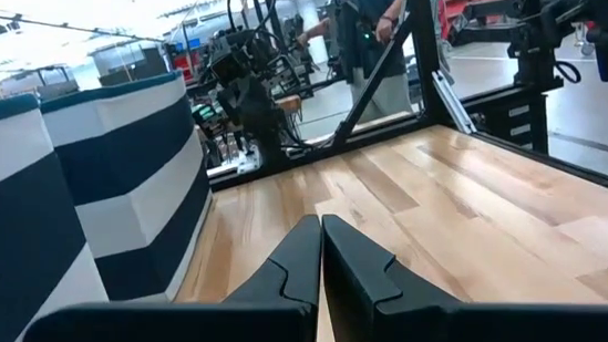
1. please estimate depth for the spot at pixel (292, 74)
roughly 580 mm
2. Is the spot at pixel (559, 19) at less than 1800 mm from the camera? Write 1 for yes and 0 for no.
1
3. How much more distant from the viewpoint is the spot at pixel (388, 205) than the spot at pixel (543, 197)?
roughly 83 mm
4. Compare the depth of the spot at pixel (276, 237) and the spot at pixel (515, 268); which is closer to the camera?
the spot at pixel (515, 268)
